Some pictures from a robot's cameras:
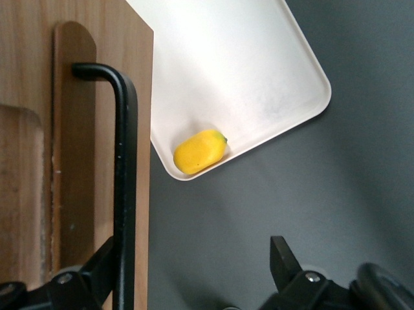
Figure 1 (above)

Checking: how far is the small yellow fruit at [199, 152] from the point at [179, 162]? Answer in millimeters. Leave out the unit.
36
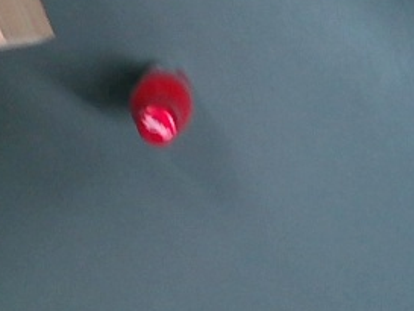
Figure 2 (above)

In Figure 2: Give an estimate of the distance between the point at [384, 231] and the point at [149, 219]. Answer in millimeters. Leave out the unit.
251
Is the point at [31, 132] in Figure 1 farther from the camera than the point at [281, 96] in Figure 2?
no
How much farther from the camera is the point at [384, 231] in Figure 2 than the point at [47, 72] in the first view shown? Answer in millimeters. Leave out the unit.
530
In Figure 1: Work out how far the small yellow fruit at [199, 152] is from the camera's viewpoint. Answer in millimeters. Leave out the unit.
342
